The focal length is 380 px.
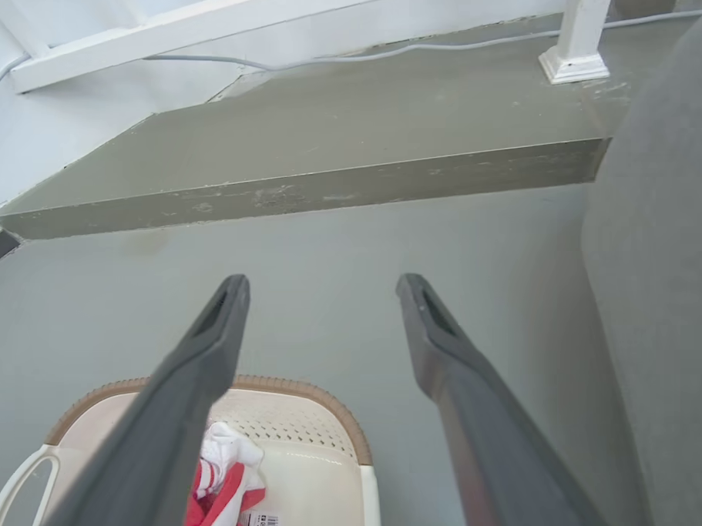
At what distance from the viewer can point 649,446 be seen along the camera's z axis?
238 millimetres

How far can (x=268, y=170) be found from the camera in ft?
1.799

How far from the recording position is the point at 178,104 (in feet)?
2.481

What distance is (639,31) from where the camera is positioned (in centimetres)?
56.5

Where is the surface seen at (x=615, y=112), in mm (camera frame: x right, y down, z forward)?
(321, -184, 479)

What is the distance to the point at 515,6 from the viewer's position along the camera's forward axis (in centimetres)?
64.4

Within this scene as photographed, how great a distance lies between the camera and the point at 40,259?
65.4 centimetres

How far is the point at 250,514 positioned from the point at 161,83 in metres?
0.760

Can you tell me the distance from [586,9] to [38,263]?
0.952 metres

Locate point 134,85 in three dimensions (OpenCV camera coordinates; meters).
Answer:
(-0.422, -0.350, 0.684)

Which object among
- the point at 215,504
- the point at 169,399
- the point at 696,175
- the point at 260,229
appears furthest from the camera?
the point at 260,229

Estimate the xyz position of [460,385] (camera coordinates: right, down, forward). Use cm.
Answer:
(2.1, 2.4, 7.7)

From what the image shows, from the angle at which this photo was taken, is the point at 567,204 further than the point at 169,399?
Yes

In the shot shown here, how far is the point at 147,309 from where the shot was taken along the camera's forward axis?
53.7 cm

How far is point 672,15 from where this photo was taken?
575mm

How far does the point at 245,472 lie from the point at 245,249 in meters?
0.317

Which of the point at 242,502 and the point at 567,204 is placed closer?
the point at 242,502

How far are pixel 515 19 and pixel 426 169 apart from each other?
14.76 inches

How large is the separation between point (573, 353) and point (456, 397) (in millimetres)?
385

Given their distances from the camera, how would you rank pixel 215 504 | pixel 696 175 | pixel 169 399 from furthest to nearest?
1. pixel 215 504
2. pixel 696 175
3. pixel 169 399

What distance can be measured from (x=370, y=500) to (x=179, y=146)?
0.625 metres

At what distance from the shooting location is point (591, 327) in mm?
409

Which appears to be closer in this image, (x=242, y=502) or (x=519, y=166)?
(x=242, y=502)
